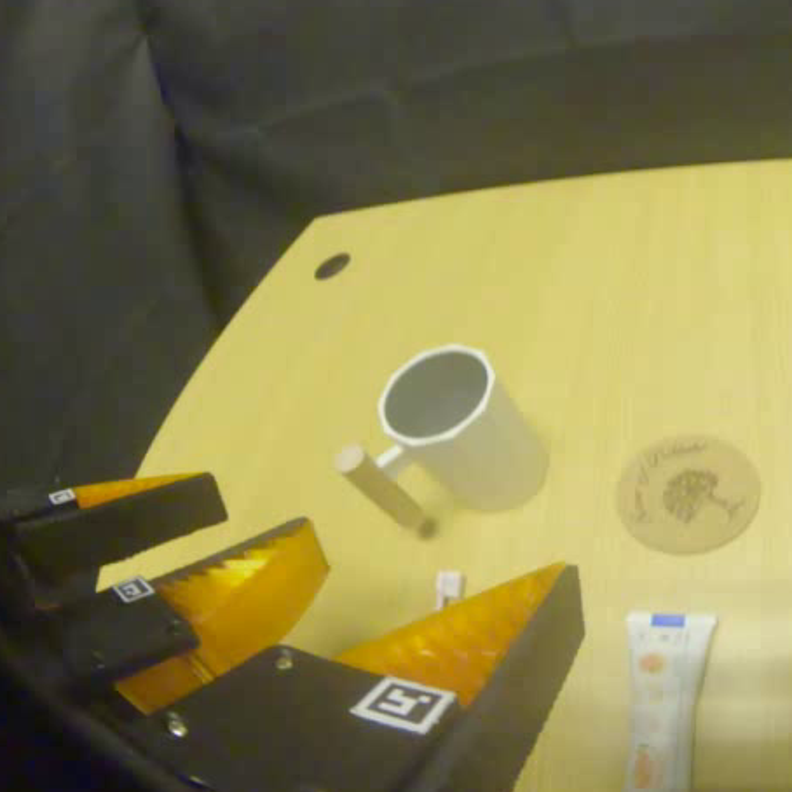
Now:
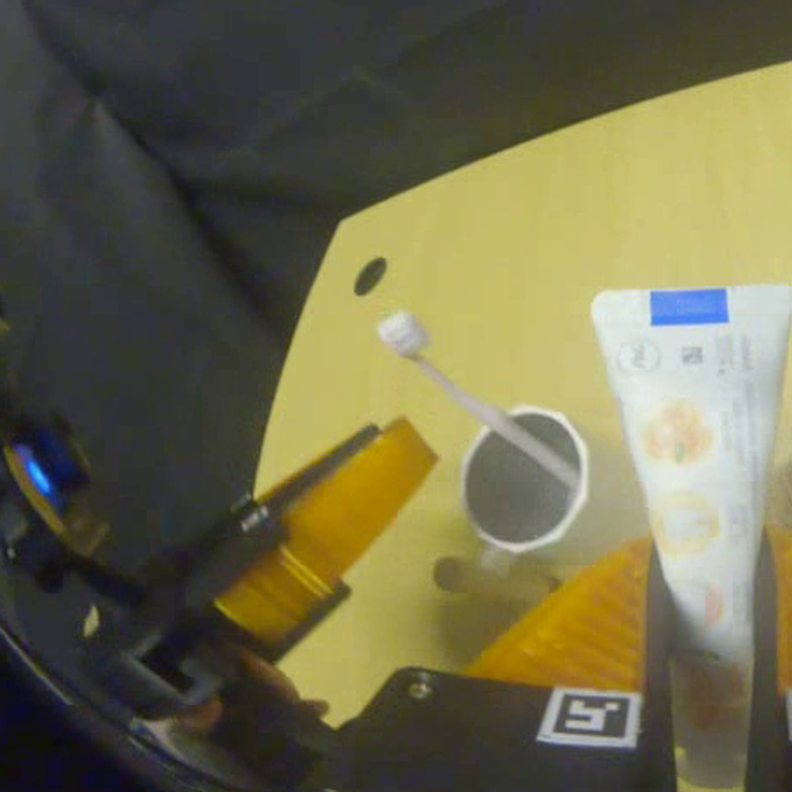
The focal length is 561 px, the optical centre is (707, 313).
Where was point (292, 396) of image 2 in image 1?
[226, 352]
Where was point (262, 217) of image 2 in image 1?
[240, 195]
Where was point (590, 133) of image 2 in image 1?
[551, 192]
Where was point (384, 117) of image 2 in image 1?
[386, 135]
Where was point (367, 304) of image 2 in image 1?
[322, 289]
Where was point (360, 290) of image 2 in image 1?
[320, 276]
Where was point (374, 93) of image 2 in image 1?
[385, 111]
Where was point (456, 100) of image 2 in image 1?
[450, 136]
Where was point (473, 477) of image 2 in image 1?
[393, 397]
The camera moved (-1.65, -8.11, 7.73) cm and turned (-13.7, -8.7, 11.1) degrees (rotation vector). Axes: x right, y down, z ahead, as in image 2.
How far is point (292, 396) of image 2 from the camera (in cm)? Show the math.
In image 1: (226, 352)
Lens distortion: too large to triangulate
Depth by eye ≈ 52.1 cm
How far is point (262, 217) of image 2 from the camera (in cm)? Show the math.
In image 1: (240, 195)
Lens distortion: too large to triangulate
Depth by eye ≈ 67.6 cm
